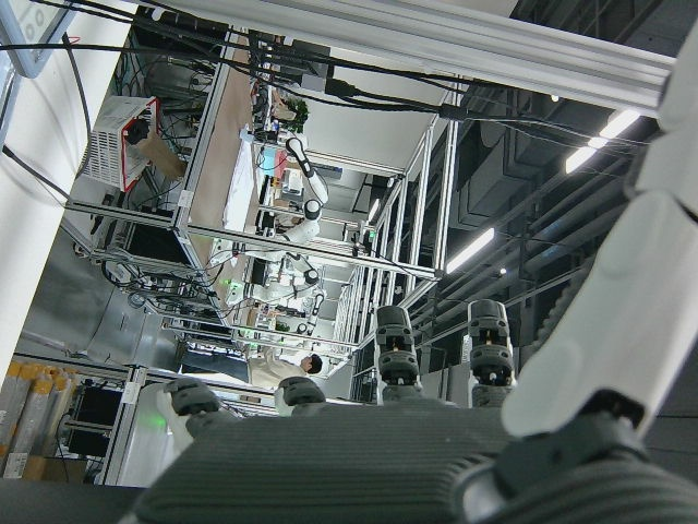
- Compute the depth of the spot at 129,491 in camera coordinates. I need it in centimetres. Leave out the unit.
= 62.0
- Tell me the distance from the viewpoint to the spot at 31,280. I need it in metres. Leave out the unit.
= 1.009
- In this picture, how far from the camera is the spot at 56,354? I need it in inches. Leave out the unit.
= 105.3
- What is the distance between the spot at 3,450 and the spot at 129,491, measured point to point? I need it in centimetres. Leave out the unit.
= 169.8
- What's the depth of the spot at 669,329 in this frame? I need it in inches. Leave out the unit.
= 6.2
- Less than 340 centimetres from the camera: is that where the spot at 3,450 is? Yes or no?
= Yes
